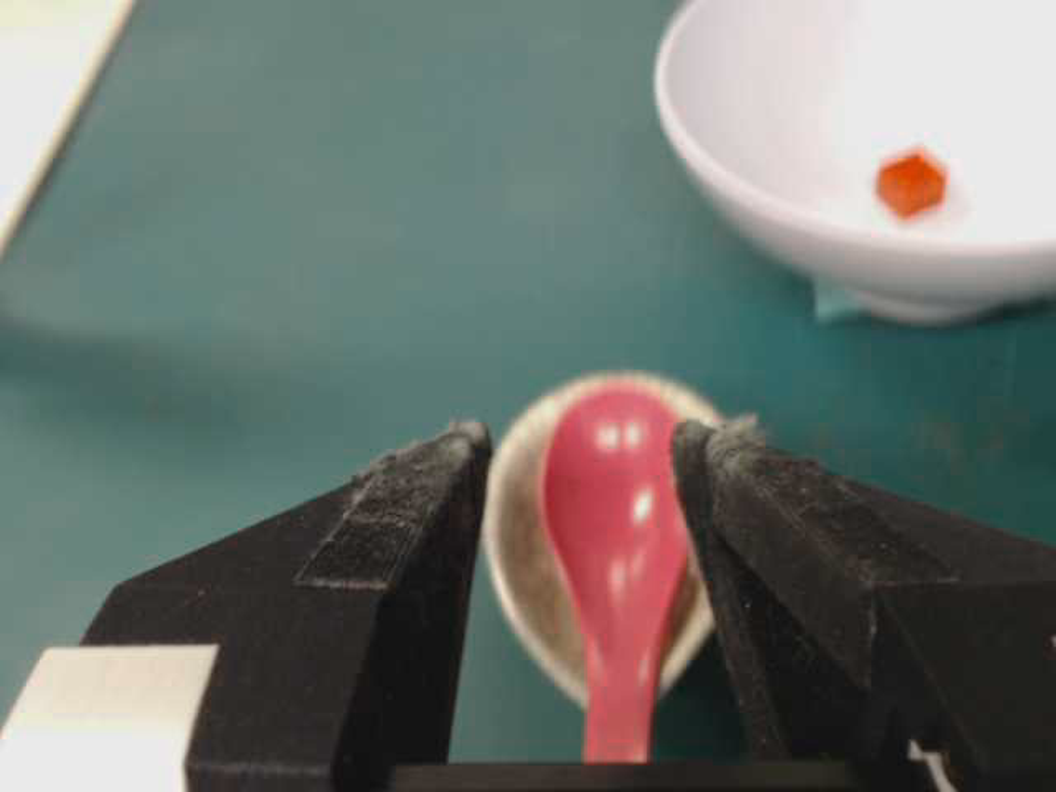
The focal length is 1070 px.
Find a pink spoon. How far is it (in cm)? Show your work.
Pixel: (611, 504)
Edges: (567, 577), (683, 568)
Apparent span = √((683 - 567)² + (577 - 568)²) = 116 px
Actual span ≈ 2.7 cm
Depth = focal length × actual span / apparent span = 1070 × 2.7 / 116 = 24.9 cm
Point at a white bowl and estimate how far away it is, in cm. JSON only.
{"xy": [786, 99], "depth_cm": 33.4}
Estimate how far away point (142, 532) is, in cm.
30.7
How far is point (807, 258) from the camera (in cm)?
25.5
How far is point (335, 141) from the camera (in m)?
0.419
